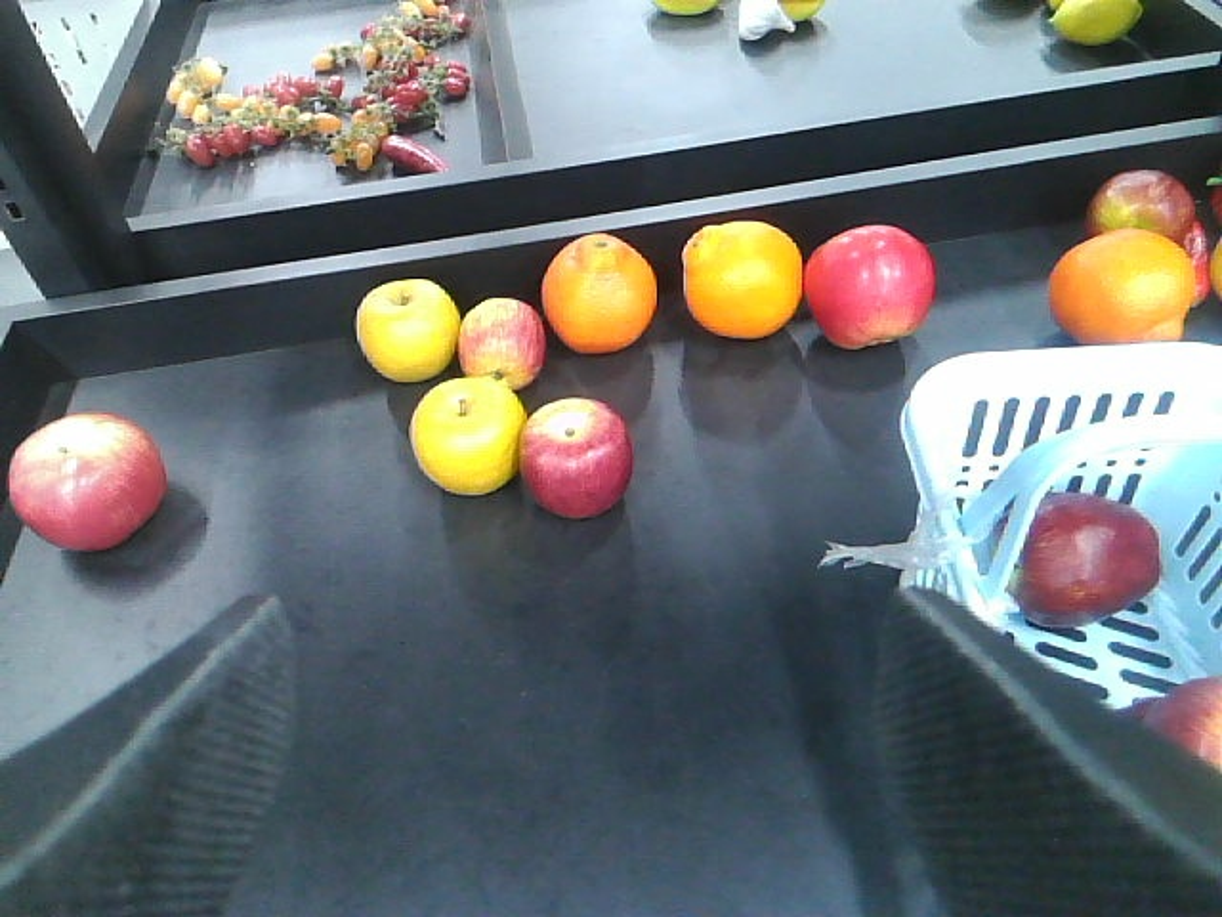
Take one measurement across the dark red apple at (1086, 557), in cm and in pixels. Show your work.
Actual size ≈ 7.1 cm
Endpoints: (1086, 493), (1086, 623)
Size in the image = 623 - 493 = 130 px
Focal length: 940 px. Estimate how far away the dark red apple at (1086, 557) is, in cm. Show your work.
Distance from the camera = focal length * actual size / size in the image = 940 * 7.1 / 130 = 51.3 cm
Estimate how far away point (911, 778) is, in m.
0.112
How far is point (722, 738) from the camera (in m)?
0.525
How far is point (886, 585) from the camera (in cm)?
58.7
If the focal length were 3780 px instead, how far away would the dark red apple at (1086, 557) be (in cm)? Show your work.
Distance from the camera = focal length * actual size / size in the image = 3780 * 7.1 / 130 = 206.4 cm
